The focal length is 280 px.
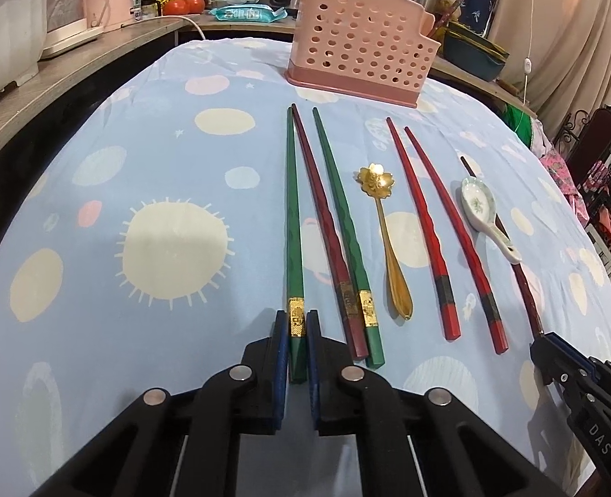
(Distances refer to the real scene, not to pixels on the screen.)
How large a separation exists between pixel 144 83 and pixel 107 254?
253mm

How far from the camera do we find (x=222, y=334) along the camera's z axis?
0.390 feet

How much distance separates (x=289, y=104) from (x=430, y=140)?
157 millimetres

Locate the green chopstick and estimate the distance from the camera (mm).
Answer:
[295,241], 156 mm

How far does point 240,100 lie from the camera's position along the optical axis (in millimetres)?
248

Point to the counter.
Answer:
[61, 68]

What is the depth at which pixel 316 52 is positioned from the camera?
26.9 centimetres

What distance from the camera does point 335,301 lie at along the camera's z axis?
0.459 ft

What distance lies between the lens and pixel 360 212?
0.182m

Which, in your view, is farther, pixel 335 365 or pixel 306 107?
pixel 306 107

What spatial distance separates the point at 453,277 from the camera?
164 millimetres

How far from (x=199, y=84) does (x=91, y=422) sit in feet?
1.052

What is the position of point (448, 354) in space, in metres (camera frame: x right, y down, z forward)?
(0.078, 0.057, 0.131)

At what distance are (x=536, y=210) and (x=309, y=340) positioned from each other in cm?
31.6

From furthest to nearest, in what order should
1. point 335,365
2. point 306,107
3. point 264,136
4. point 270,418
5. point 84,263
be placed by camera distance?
1. point 306,107
2. point 264,136
3. point 84,263
4. point 335,365
5. point 270,418

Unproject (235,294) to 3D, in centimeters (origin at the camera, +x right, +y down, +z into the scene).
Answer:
(-3.4, 2.2, 13.2)

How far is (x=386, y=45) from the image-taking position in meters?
0.262

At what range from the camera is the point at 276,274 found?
143 mm

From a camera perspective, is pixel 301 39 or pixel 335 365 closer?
pixel 335 365
